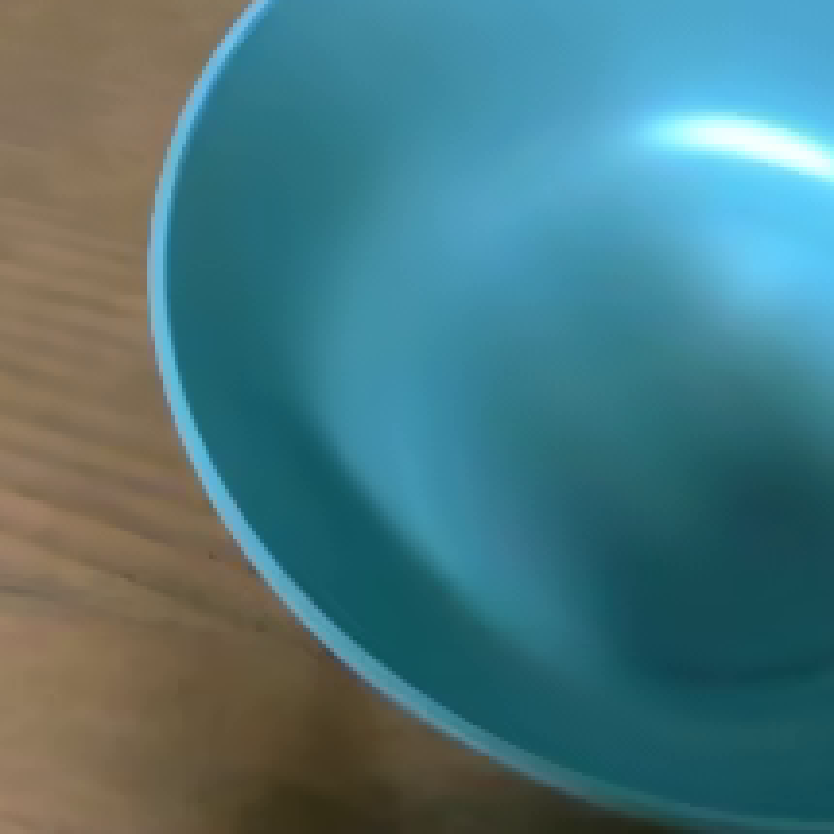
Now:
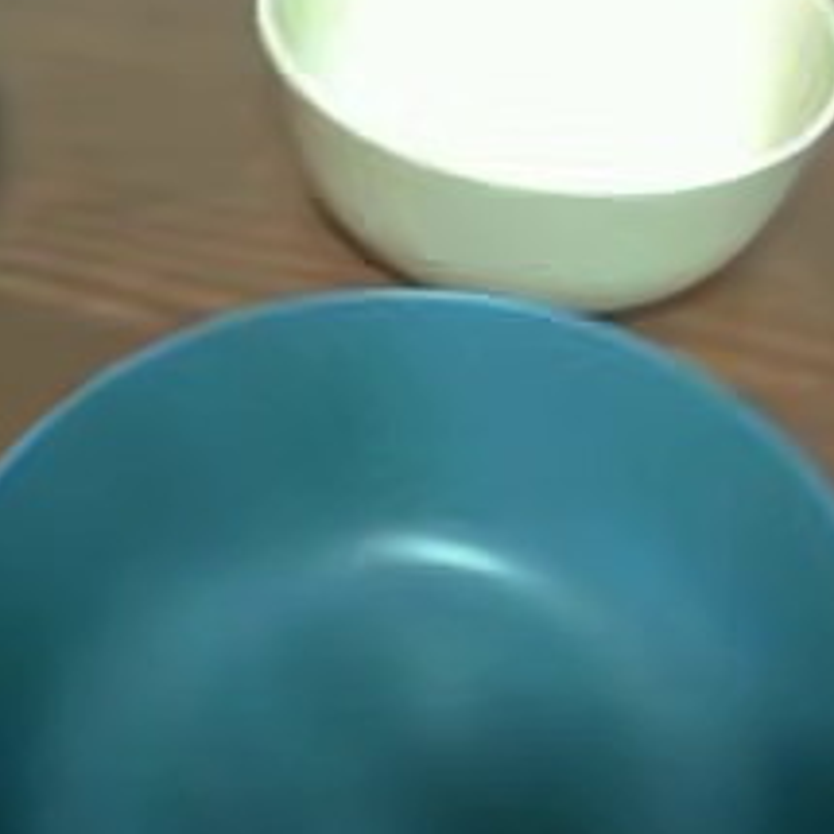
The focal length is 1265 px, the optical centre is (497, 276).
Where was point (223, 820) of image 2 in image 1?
[498, 410]
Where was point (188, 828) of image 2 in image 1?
[461, 414]
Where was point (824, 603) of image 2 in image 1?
out of view
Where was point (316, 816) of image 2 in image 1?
[598, 414]
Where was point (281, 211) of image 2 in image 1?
out of view
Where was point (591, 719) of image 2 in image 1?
out of view
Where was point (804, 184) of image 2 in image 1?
out of view
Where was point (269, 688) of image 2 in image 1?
[547, 282]
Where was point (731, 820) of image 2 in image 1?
out of view
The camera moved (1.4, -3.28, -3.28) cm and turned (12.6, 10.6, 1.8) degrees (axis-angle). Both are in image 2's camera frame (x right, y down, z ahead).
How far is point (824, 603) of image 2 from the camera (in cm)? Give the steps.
Same point in image 1: out of view, so can't triangulate
Depth ≈ 23.1 cm
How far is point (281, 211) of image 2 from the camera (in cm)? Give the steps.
Same point in image 1: out of view, so can't triangulate
Depth ≈ 37.8 cm
